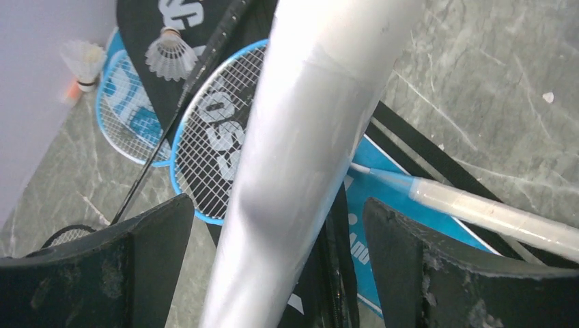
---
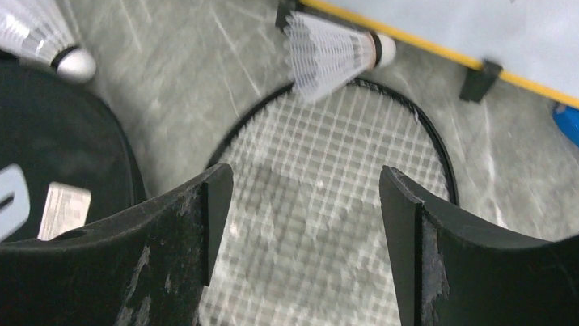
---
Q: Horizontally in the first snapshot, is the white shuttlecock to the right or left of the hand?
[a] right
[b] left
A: [b]
